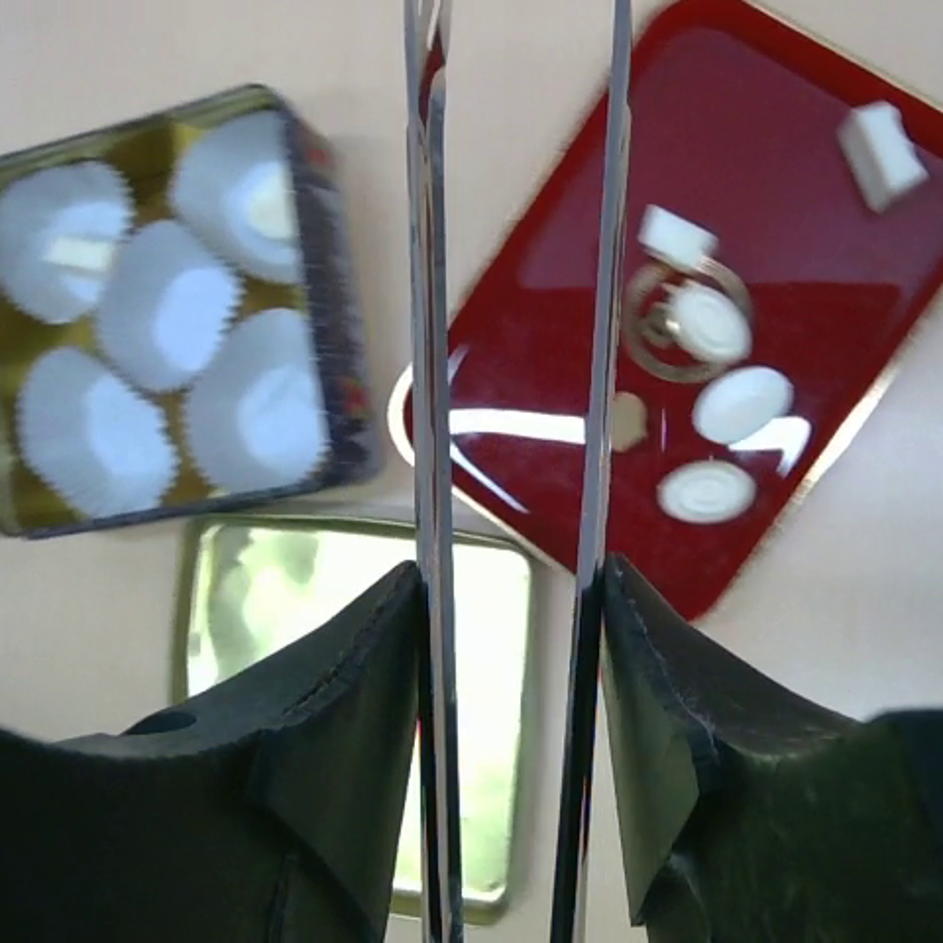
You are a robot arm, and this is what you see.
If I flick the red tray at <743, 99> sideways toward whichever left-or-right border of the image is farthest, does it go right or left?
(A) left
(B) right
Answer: A
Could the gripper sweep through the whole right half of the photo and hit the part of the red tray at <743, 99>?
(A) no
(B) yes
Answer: B
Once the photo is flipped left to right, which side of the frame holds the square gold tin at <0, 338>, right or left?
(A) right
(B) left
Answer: A
